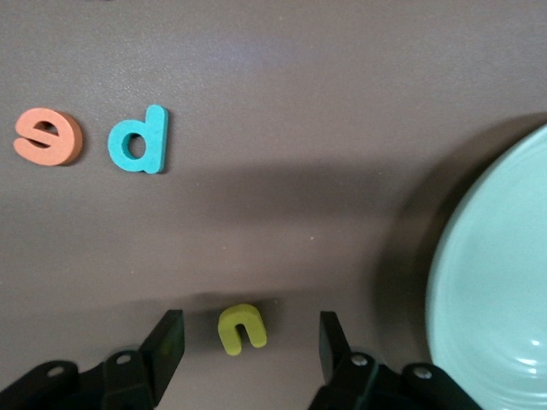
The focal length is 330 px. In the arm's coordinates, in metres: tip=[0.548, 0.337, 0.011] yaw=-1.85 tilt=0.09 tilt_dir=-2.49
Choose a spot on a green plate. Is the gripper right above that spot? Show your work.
Green plate: at (496, 283)
Spot straight below the gripper: (253, 316)
Gap right in the image ≈ 0.137 m
Gap up in the image ≈ 0.011 m
Image right, in the arm's axes = (cos(yaw), sin(yaw)) = (cos(-1.85), sin(-1.85)) = (-0.276, -0.961)
Image up, in the arm's axes = (-sin(yaw), cos(yaw)) = (0.961, -0.276)
Move = gap right * image right + gap up * image up = 0.137 * (-0.276, -0.961) + 0.011 * (0.961, -0.276) = (-0.027, -0.135) m
New position = tip + move = (0.548, 0.337) + (-0.027, -0.135) = (0.521, 0.202) m
Length of the move = sqrt((-0.027)^2 + (-0.135)^2) = 0.138 m
Lined up (within 0.02 m)? 0.138 >= 0.02, so no
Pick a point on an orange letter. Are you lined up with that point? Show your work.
Orange letter: at (48, 137)
Spot straight below the gripper: (253, 316)
Gap right in the image ≈ -0.091 m
Gap up in the image ≈ 0.092 m
Image right, in the arm's axes = (cos(yaw), sin(yaw)) = (cos(-1.85), sin(-1.85)) = (-0.276, -0.961)
Image up, in the arm's axes = (-sin(yaw), cos(yaw)) = (0.961, -0.276)
Move = gap right * image right + gap up * image up = -0.091 * (-0.276, -0.961) + 0.092 * (0.961, -0.276) = (0.114, 0.062) m
New position = tip + move = (0.548, 0.337) + (0.114, 0.062) = (0.662, 0.399) m
Length of the move = sqrt(0.114^2 + 0.062^2) = 0.130 m
Lined up (within 0.02 m)? 0.130 >= 0.02, so no
